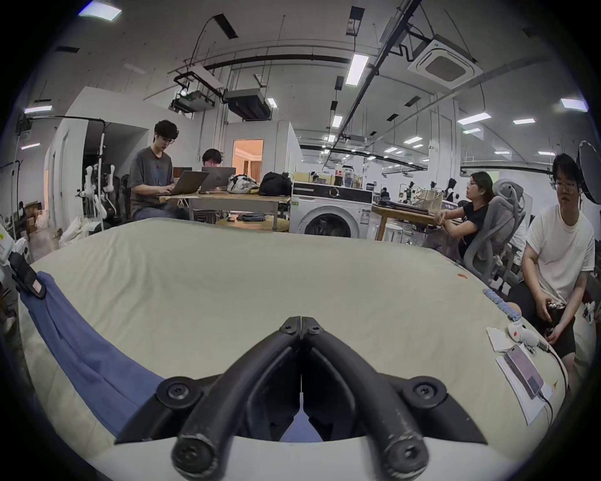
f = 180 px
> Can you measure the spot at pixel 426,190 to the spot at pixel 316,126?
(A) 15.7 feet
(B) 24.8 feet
(B)
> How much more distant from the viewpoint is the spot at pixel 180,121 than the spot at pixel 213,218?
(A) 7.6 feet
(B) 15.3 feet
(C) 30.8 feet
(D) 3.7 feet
(A)
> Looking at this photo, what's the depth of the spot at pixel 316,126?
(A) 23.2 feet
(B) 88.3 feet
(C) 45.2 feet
(A)
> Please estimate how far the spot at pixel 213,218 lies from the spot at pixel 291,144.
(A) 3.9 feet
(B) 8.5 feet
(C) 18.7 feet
(C)
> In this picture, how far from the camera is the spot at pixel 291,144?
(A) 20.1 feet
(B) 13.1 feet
(A)
